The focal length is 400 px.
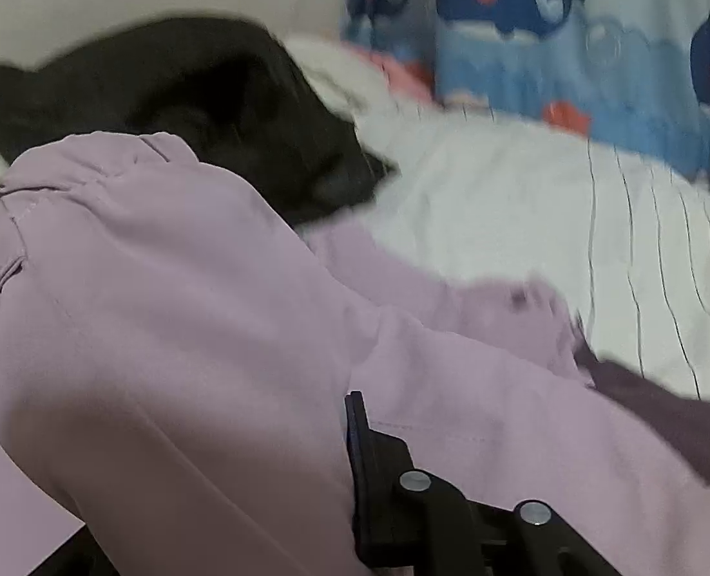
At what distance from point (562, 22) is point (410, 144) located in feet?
1.297

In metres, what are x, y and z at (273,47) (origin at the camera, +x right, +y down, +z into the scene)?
(-0.108, -0.344, 0.485)

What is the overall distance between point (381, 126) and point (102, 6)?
2.283ft

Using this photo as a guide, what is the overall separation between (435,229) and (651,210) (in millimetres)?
328

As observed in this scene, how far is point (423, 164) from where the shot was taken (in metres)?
0.531

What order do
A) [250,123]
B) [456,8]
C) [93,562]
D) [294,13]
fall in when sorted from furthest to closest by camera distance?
[294,13] → [456,8] → [250,123] → [93,562]

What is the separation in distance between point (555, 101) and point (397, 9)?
0.375 metres

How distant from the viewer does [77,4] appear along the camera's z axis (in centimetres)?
53.1

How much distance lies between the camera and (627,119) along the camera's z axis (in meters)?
0.555

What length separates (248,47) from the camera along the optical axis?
43.8 cm

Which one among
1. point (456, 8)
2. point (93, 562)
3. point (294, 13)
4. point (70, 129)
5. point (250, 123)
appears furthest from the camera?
point (294, 13)

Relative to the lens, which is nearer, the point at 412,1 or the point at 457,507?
the point at 457,507

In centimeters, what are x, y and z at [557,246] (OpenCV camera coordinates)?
(22.1, -4.7, 39.2)

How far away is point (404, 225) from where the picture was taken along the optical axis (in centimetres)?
43.3

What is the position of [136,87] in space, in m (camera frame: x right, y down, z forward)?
(-0.245, -0.236, 0.367)

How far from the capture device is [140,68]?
383 millimetres

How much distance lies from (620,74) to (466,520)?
2.566 feet

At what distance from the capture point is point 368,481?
7.8 cm

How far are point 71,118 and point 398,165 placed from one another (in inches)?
16.62

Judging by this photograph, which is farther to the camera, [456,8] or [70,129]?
[456,8]

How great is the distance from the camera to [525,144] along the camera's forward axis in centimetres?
57.4

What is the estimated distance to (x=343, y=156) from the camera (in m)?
0.467

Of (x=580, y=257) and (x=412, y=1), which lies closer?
(x=580, y=257)
